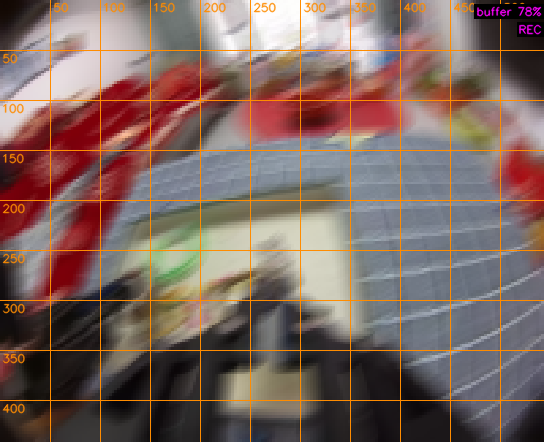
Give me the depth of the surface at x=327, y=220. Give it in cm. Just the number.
22.2
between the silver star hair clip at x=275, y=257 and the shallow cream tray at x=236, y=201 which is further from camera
shallow cream tray
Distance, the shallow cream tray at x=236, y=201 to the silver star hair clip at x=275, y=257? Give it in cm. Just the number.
8.1
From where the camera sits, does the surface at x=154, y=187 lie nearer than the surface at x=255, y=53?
Yes.
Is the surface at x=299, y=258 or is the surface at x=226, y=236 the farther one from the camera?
surface at x=226, y=236
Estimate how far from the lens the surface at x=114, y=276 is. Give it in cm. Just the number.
22.4
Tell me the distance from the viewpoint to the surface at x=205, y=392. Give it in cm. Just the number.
4.3
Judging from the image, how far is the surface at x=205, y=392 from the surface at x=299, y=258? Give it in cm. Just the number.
17.0
